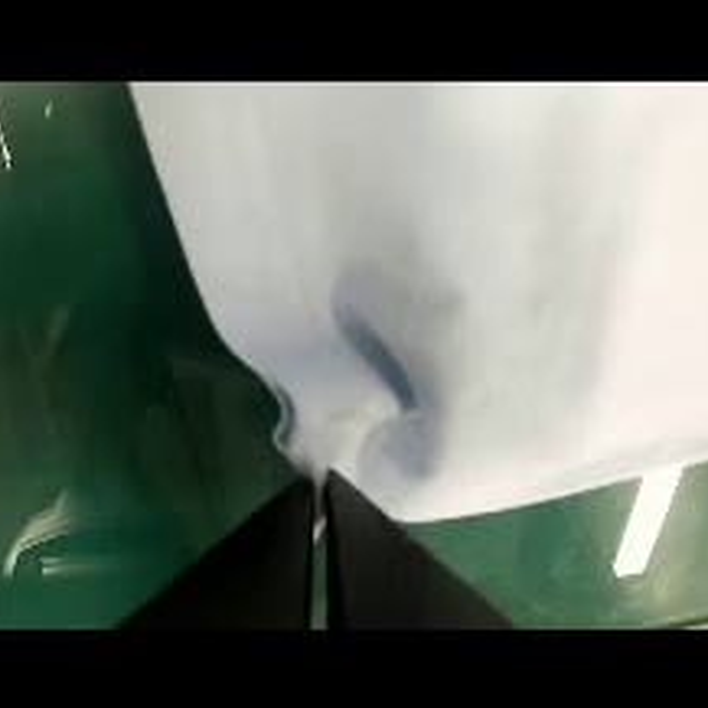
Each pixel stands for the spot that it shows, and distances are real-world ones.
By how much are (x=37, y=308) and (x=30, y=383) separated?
0.65 inches

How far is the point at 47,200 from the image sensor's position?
131 millimetres

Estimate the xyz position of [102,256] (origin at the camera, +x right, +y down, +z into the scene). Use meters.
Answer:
(-0.045, -0.017, 0.139)

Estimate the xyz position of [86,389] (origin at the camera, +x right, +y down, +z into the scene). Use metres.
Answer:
(-0.052, 0.007, 0.152)

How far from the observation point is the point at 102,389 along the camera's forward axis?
15.3 centimetres

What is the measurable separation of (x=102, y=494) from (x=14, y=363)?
0.037 metres

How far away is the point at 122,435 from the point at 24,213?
5.0 cm

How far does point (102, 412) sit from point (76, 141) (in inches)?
2.16

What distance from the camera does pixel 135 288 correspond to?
14.3 centimetres

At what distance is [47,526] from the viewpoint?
0.552 feet

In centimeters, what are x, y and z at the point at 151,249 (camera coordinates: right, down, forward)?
(-3.6, -1.9, 14.0)

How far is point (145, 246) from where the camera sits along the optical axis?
0.140 meters

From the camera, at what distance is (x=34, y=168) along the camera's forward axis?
0.128 meters

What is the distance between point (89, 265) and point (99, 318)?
11 mm

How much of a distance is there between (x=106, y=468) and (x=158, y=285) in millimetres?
45

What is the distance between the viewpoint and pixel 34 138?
0.126 meters

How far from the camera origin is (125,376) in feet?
0.501

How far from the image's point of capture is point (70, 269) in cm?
13.9
